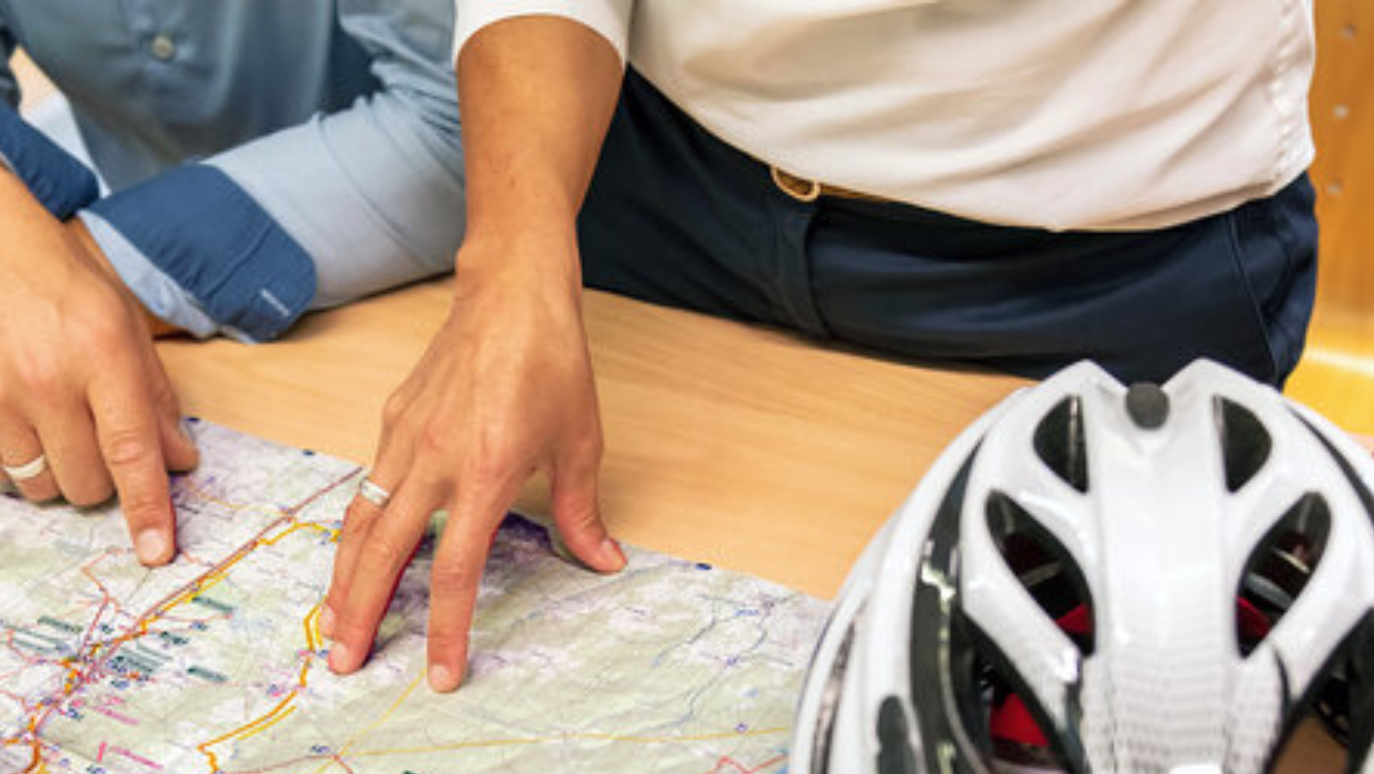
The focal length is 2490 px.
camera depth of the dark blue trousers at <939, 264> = 105 centimetres
